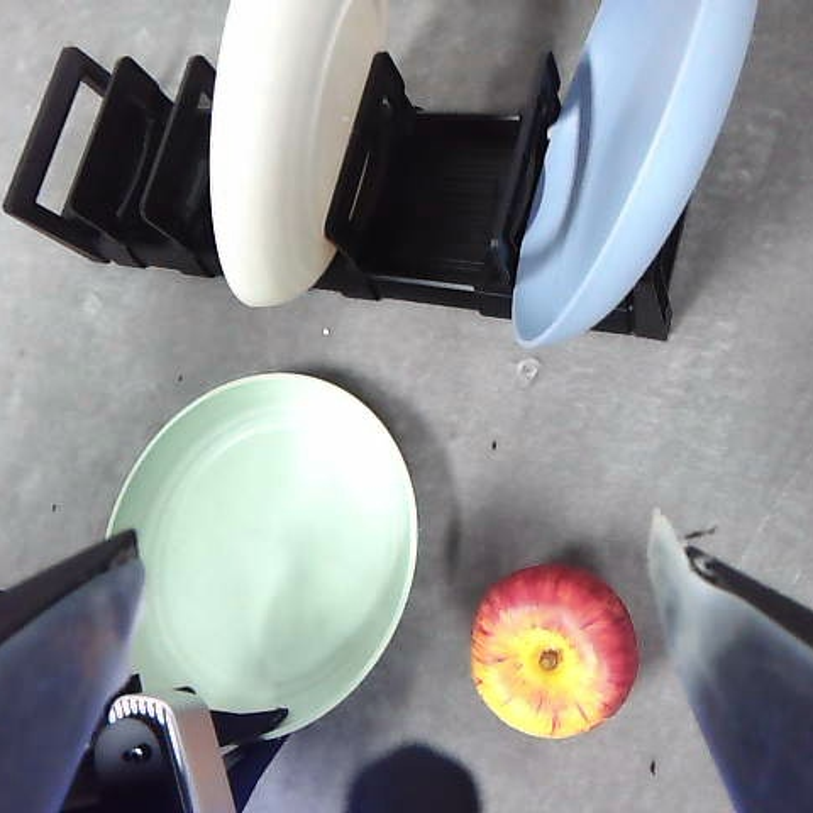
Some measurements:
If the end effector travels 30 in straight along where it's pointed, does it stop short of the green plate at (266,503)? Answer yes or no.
no
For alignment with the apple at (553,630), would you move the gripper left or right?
right
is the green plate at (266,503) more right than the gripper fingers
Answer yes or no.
no
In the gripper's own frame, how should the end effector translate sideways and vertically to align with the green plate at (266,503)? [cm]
7.9 cm to the left, then 14.5 cm down
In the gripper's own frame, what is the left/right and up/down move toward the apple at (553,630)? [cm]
6.2 cm to the right, then 12.7 cm down
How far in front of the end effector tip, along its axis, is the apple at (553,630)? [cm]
approximately 14.2 cm
